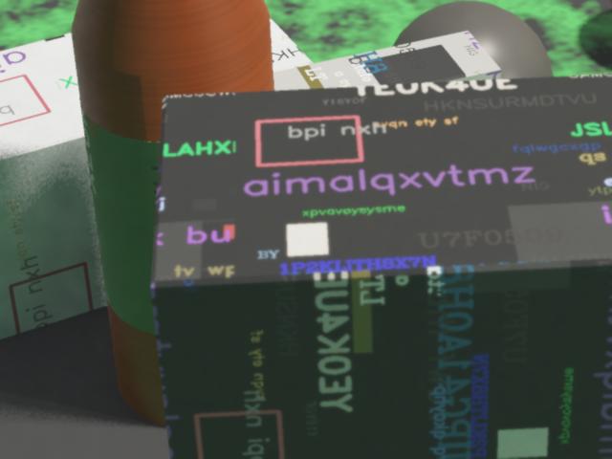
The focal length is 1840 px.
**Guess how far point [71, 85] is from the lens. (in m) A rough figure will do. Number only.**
0.65

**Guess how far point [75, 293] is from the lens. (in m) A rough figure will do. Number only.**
0.65

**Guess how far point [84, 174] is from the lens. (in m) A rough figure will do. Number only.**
0.63

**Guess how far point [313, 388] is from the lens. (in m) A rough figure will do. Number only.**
0.32

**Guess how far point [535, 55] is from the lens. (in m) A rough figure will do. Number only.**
0.69

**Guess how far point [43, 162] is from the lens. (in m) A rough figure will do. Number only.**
0.62

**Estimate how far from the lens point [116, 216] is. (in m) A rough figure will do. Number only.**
0.57

